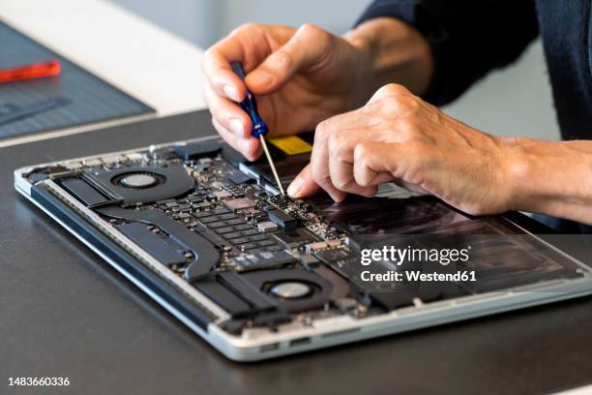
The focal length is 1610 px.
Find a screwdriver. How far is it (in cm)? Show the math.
Pixel: (256, 122)
Edge pixels: (235, 62), (282, 196)
Apparent size = √((282 - 235)² + (196 - 62)²) = 142 px
Real size ≈ 9.5 cm
Depth = focal length · real size / apparent size = 1610 · 9.5 / 142 = 107.7 cm
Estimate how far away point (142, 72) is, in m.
1.328
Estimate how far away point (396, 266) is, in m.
0.889
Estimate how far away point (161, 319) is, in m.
0.876
